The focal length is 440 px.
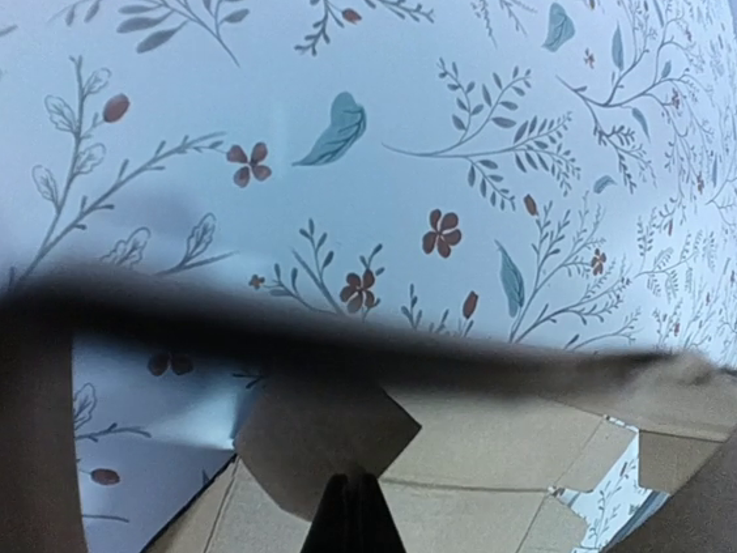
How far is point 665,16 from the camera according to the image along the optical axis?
0.790 feet

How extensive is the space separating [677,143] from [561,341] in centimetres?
18.6

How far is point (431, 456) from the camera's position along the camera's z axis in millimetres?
157

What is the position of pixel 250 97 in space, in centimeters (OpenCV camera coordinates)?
(-3.2, -4.8, 11.1)

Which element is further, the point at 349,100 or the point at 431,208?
the point at 431,208

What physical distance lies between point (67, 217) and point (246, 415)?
0.239 feet

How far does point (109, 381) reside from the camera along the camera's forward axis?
0.10 metres

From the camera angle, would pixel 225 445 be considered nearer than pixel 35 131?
No

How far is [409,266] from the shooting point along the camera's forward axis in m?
0.14

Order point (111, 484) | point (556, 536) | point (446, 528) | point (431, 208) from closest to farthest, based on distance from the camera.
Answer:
point (111, 484), point (431, 208), point (446, 528), point (556, 536)

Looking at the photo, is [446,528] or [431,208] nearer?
[431,208]

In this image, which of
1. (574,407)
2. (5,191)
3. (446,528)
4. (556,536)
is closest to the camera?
(5,191)

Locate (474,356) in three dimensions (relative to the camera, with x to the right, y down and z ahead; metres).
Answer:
(0.040, 0.030, 0.163)

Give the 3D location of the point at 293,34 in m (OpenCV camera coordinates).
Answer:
(-0.021, -0.069, 0.114)

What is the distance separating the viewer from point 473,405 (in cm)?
16.4

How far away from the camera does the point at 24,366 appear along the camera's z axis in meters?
0.09

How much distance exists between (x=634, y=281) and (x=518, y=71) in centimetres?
14.3

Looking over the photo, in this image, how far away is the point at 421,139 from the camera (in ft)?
0.46

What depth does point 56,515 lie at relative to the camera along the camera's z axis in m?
0.09

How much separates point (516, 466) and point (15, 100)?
0.23 meters

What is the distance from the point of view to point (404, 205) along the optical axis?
0.458 ft

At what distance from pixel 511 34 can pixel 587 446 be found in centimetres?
20.4

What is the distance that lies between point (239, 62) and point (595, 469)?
0.26m
